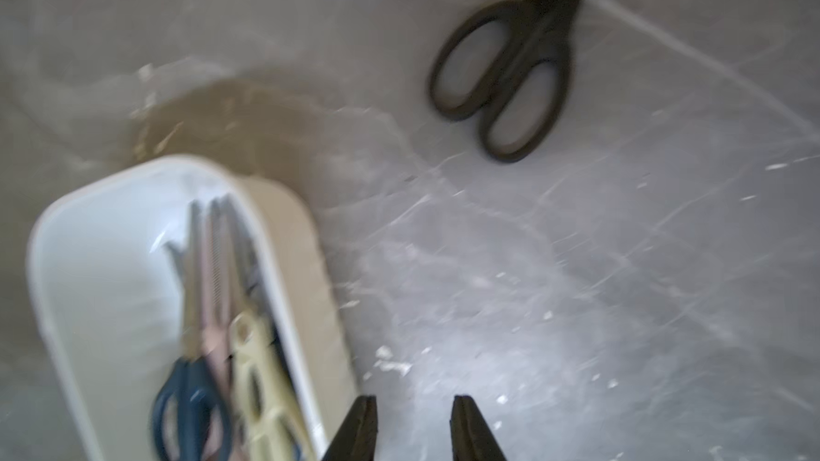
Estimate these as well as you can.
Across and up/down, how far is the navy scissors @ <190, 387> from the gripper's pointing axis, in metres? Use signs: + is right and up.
-0.14, -0.08

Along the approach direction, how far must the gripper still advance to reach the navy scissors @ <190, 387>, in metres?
0.07

